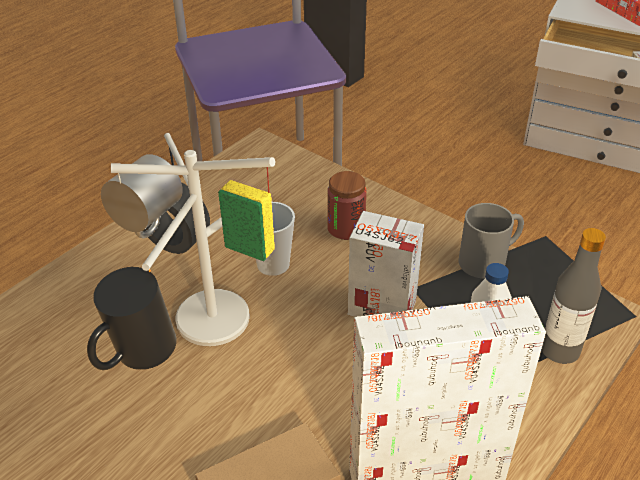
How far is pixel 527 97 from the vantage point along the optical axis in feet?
10.22

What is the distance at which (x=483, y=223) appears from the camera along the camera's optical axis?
135.4cm

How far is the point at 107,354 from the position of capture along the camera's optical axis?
121.7 cm

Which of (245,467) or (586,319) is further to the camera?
(586,319)

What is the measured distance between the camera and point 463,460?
994 millimetres

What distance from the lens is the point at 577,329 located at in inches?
45.12

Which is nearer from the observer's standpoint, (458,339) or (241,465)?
(458,339)

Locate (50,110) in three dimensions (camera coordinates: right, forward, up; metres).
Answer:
(-1.039, 3.063, 0.499)

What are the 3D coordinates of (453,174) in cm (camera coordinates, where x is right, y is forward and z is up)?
(46.0, 274.1, 22.6)

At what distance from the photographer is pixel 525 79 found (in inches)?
126.67

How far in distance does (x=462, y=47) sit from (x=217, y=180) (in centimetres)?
216.6

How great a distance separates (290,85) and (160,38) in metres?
1.42

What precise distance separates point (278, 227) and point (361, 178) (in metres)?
0.21

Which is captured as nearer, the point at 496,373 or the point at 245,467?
the point at 496,373

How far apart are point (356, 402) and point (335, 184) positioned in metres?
0.51

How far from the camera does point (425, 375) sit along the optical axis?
2.848ft

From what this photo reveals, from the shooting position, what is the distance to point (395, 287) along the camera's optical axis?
1198 millimetres

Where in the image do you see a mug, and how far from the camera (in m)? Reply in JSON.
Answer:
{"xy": [486, 243], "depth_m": 1.284}
